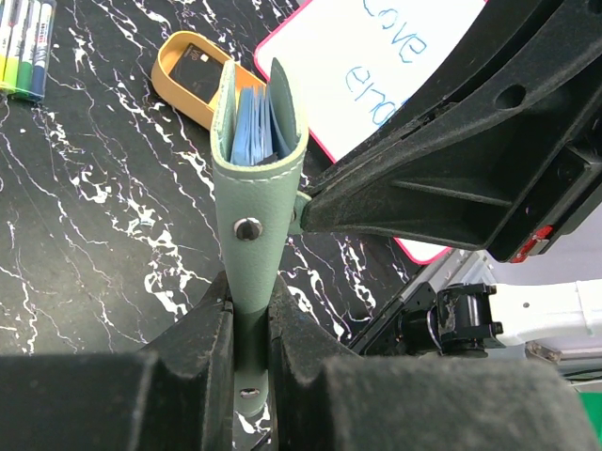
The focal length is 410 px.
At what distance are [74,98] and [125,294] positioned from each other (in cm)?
23.5

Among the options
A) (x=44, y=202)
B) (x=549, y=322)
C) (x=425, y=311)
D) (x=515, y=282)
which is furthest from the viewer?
(x=515, y=282)

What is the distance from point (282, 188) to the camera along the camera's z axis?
0.088 m

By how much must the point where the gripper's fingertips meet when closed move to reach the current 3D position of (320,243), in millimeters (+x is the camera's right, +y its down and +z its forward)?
(44, 7, 438)

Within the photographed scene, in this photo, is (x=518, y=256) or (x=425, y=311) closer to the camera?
(x=518, y=256)

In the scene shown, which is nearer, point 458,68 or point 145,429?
point 145,429

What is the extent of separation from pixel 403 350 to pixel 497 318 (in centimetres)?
14.3

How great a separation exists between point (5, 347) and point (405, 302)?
1.696 feet

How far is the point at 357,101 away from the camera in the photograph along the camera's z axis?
0.612 metres

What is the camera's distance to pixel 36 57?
0.417m

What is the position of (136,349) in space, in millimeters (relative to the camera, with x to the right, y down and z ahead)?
(-164, 123, 389)

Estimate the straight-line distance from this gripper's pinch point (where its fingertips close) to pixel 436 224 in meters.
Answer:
0.082

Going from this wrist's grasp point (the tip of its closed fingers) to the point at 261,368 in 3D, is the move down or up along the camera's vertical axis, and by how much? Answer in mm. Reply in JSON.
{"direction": "down", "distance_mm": 26}

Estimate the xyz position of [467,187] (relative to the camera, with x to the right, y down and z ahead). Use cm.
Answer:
(6.3, -1.5, 16.3)

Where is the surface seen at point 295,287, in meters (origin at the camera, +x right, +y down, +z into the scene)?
(-0.008, 0.080, 0.533)

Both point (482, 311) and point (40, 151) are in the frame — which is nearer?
point (40, 151)

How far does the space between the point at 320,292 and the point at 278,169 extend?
0.482m

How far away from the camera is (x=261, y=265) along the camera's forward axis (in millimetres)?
101

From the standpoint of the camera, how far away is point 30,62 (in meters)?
0.411

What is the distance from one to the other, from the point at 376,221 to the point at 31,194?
0.366m

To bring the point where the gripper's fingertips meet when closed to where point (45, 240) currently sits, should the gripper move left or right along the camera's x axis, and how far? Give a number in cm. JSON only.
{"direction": "left", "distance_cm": 23.1}

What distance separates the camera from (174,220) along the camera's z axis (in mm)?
463

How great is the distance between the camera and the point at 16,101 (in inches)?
15.74

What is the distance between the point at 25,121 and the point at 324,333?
1.470 feet

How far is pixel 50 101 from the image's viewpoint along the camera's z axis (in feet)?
1.386

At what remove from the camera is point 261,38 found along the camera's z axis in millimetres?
673

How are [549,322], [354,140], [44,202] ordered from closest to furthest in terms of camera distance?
[44,202], [549,322], [354,140]
